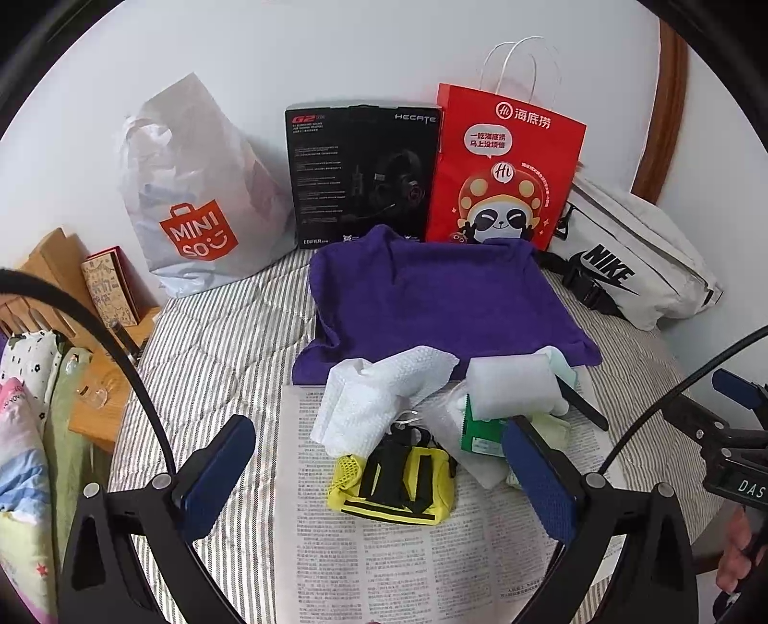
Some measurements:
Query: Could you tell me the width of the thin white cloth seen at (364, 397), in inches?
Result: Somewhere near 2.6 in.
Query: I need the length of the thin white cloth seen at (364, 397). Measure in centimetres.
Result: I make the thin white cloth seen at (364, 397) about 12.4 cm.
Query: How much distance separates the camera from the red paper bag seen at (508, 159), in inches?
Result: Maybe 13.8 in.
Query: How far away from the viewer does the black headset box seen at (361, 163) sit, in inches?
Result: Estimated at 14.3 in.
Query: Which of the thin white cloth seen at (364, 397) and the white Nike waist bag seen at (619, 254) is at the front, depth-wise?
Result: That's the thin white cloth.
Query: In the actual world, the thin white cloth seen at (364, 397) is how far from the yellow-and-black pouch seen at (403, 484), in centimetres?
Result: The distance is about 8.4 cm.
